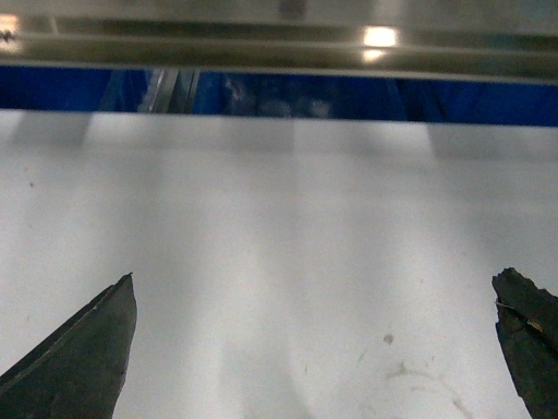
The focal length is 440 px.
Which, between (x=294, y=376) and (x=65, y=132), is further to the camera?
(x=65, y=132)

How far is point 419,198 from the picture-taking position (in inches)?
12.19

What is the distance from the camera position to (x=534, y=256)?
0.290m

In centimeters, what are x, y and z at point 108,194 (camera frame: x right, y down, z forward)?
(-11.7, -1.0, 29.9)

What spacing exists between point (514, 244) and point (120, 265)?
257 mm

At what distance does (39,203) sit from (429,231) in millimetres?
262

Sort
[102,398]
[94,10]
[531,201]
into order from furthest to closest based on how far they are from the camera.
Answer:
[531,201] → [94,10] → [102,398]

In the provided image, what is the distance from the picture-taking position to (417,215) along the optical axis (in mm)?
302

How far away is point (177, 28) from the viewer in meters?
0.233

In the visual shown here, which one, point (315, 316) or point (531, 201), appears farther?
point (531, 201)

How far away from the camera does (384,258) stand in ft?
0.930

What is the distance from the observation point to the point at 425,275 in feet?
0.912

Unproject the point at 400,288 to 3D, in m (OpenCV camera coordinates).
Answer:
(0.074, 0.049, 0.272)

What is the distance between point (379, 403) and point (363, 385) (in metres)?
0.012

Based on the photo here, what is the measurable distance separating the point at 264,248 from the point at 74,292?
0.117 m

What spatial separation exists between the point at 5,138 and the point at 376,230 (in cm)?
27.7

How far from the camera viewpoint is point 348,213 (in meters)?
0.300

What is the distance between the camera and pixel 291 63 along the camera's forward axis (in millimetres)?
248

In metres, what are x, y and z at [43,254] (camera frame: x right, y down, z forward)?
(-0.147, 0.028, 0.271)

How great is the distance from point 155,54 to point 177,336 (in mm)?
160

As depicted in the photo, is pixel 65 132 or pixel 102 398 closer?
pixel 102 398

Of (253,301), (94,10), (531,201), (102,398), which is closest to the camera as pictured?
(102,398)

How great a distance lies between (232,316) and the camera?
0.844 feet
